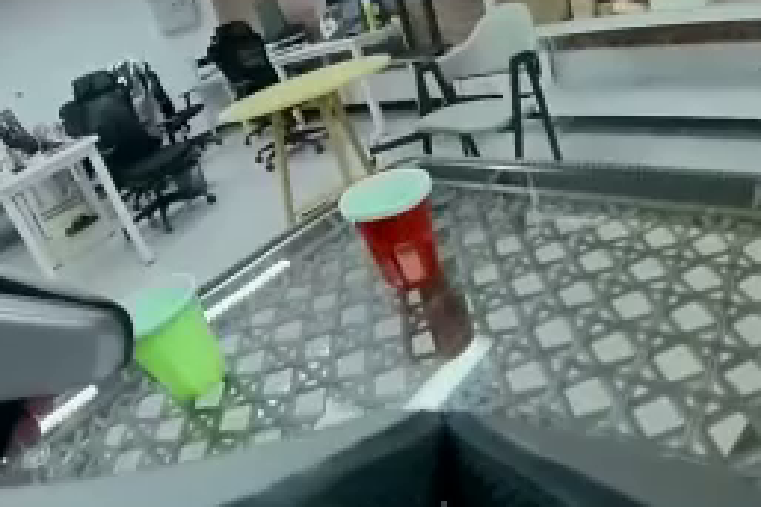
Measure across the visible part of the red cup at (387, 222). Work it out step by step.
Physical span: about 9.6 cm
Edge pixels: (382, 170), (393, 285)
Apparent span = sqrt((393 - 382)^2 + (285 - 170)^2) = 116 px
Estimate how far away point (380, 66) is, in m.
1.35
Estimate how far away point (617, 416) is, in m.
0.23
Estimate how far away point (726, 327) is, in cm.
25.6
